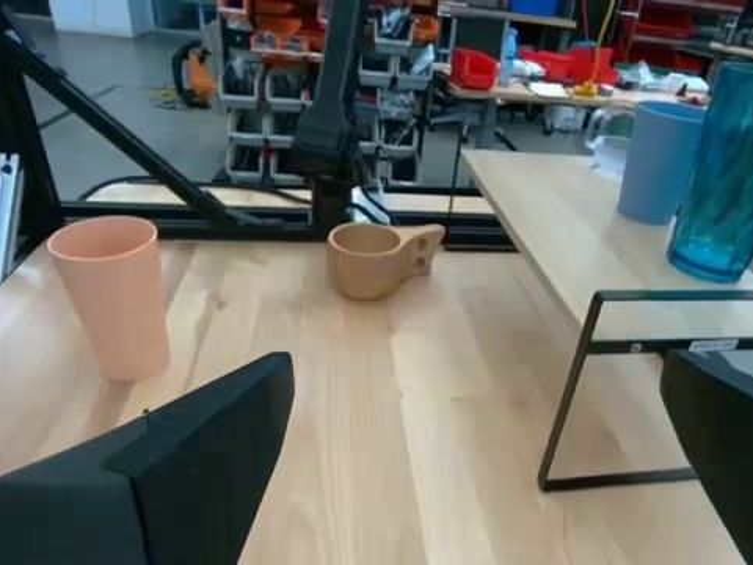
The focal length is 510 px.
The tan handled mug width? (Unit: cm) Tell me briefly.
I'd say 8.8 cm.
